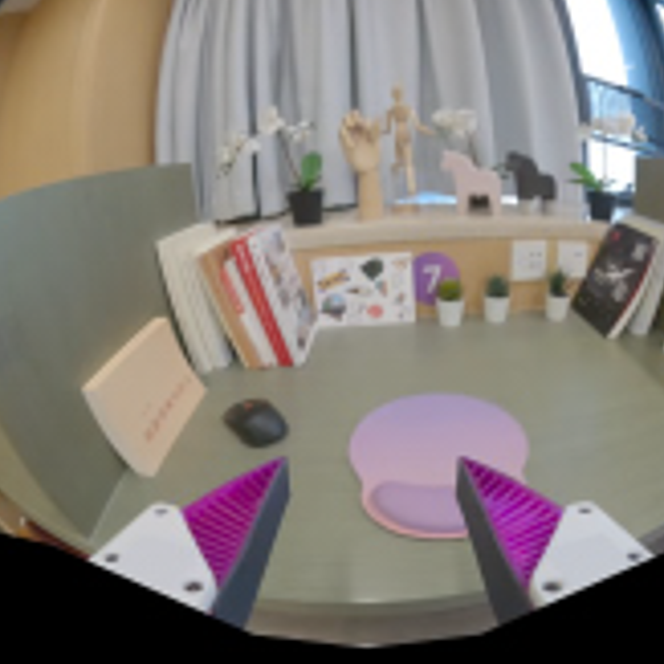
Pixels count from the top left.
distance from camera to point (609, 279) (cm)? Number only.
59.8
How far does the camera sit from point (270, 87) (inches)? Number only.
34.6
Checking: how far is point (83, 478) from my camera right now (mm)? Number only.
340
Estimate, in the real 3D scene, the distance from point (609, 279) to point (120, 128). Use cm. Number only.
138.5
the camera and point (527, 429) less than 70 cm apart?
Yes
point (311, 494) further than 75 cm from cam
No
